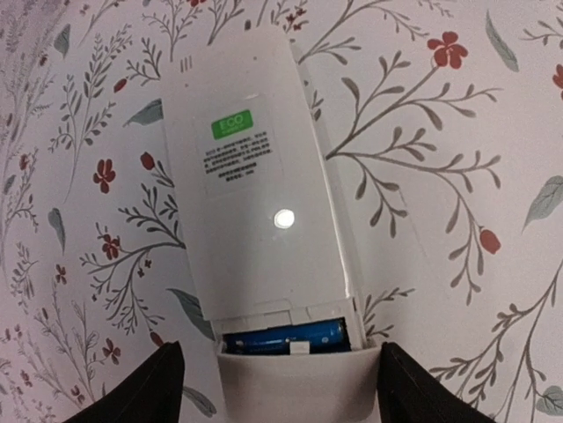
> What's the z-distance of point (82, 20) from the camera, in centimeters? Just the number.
14.9
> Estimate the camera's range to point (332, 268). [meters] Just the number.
0.092
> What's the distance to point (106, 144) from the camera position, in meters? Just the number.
0.134
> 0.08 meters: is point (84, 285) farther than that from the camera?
yes
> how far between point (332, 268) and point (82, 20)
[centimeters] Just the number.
21.9
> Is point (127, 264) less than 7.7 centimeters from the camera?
no
